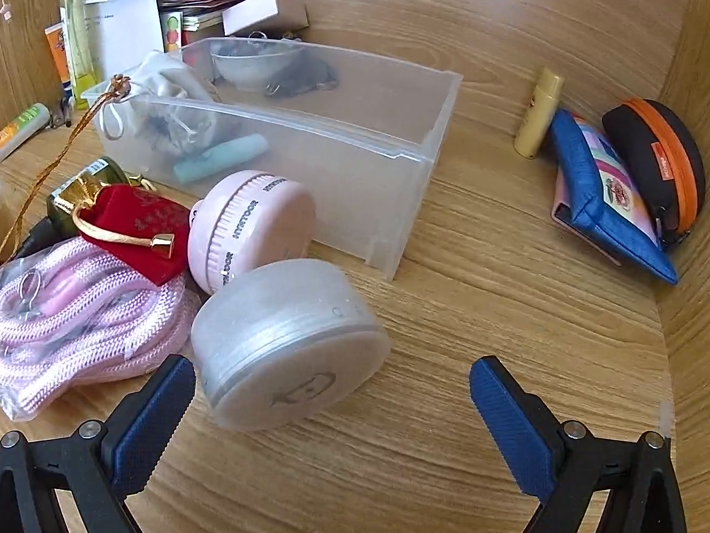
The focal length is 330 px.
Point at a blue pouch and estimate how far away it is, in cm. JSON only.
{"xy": [604, 190], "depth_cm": 17.0}
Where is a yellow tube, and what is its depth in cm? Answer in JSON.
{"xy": [539, 115], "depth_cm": 25.6}
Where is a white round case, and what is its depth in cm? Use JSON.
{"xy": [288, 345], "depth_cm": 8.1}
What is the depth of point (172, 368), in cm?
9.0
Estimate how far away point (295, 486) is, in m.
0.108
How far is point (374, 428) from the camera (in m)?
0.126
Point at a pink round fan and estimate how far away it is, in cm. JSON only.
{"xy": [250, 227], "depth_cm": 11.5}
